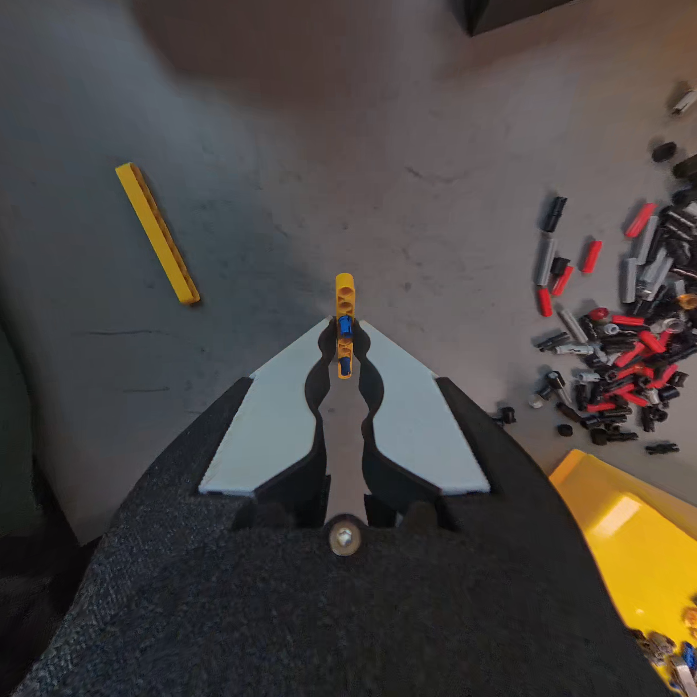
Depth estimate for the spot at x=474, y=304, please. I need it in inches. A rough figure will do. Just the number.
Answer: 6
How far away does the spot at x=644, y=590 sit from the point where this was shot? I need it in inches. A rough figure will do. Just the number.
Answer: 9
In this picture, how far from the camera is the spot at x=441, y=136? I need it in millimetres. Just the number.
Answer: 142
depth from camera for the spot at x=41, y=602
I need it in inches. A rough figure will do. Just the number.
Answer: 9
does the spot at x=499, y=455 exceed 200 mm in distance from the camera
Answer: No.
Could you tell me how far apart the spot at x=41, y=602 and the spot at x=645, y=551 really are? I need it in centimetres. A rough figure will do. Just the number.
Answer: 45
